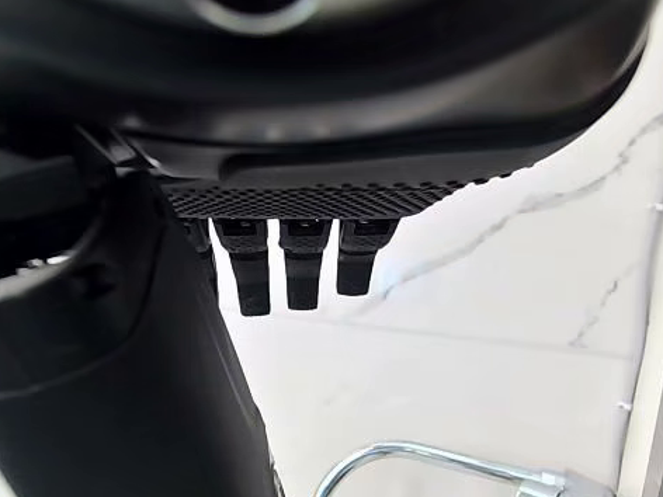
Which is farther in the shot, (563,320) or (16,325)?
(563,320)

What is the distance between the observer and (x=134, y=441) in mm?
56

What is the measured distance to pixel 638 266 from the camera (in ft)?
1.45

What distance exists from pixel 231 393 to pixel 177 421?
1.3 centimetres

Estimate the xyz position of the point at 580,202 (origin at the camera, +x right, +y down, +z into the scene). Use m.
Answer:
(0.245, -0.044, 0.455)

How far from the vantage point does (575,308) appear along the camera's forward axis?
0.46 m

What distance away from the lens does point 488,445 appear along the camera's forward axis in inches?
18.61

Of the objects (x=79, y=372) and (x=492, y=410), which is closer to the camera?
(x=79, y=372)

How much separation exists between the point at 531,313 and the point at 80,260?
0.49 metres

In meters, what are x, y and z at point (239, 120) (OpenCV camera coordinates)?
(-0.013, -0.017, 0.058)

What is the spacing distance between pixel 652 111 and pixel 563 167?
84mm

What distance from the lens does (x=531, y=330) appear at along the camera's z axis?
46.8 cm

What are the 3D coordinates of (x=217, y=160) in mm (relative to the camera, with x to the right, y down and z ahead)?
(-17, -13, 63)

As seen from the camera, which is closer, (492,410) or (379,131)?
(379,131)

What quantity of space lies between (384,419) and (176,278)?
1.615 ft

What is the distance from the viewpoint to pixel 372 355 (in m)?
0.51

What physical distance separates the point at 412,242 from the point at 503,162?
430 mm

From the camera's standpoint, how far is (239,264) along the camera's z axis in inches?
6.53

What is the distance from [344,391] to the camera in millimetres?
516

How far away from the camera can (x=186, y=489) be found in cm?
6.3
